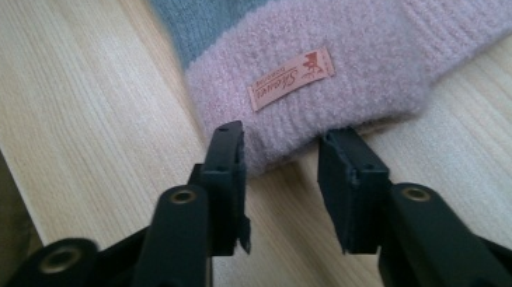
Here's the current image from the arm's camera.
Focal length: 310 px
<question>What does the small orange label measure lengthwise? Report lengths in meters.</question>
<answer>0.031</answer>
<question>how far between the pink cuff at (x=351, y=55) and the small orange label at (x=292, y=77)
Report lengths in meters.</question>
<answer>0.022</answer>
